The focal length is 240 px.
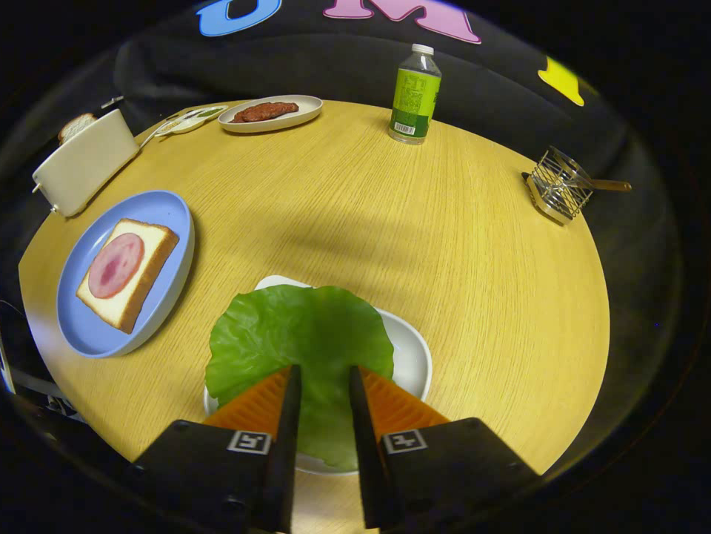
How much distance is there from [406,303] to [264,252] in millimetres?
134

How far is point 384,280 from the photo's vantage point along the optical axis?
0.651ft

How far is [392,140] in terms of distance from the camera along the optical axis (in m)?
0.328

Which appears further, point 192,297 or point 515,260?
point 515,260

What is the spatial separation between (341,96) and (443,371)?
0.653 m

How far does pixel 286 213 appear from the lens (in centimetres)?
23.4

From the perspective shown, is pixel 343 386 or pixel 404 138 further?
pixel 404 138

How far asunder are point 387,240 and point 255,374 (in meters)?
0.166

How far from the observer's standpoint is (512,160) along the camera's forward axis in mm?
349

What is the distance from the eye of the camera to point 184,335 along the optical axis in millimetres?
161

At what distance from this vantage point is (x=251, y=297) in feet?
0.491

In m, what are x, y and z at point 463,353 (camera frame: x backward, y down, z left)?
(-0.168, 0.076, -0.087)

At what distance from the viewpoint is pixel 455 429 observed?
0.216 feet

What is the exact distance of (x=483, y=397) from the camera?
14.8cm

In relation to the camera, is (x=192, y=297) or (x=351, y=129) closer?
(x=192, y=297)

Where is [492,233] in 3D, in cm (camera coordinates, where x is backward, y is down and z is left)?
(-23.6, -4.3, -15.2)

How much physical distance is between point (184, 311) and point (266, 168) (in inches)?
8.78

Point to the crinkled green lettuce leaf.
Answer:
(300, 345)

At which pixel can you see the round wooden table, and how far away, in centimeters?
[440, 245], 22.1 centimeters
